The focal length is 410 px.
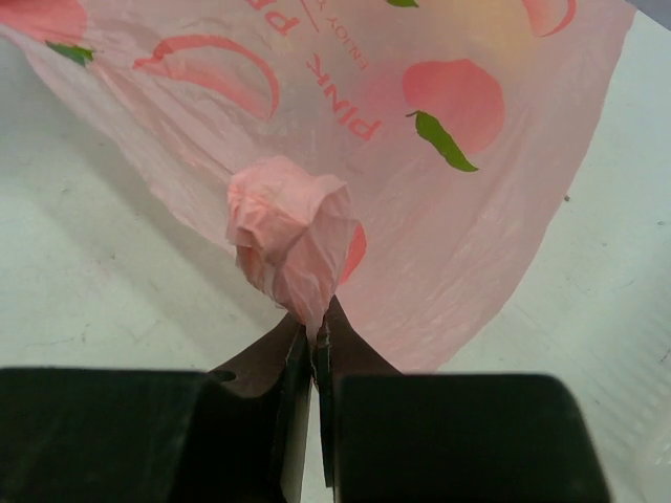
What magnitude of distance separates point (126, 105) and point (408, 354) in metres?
0.222

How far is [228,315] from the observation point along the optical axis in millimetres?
273

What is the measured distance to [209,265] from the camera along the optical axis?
28.4cm

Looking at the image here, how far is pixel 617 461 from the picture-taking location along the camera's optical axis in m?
0.252

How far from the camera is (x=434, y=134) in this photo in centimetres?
28.3

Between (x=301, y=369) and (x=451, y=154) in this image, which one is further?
(x=451, y=154)

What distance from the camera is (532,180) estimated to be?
303 millimetres

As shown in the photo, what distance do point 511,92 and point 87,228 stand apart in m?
0.320

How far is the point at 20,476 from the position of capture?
29 millimetres

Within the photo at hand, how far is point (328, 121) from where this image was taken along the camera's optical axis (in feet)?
0.887

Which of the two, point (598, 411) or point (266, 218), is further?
point (598, 411)

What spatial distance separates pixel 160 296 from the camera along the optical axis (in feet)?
0.904

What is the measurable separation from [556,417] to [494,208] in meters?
0.281

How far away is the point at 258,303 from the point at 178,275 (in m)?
0.059

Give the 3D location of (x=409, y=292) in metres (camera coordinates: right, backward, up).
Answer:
(0.049, -0.273, -0.023)

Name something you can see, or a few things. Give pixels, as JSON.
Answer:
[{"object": "bag", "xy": [294, 236]}]

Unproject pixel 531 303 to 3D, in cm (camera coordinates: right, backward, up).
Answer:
(13.6, -28.5, -3.2)

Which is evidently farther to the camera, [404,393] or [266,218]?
[266,218]
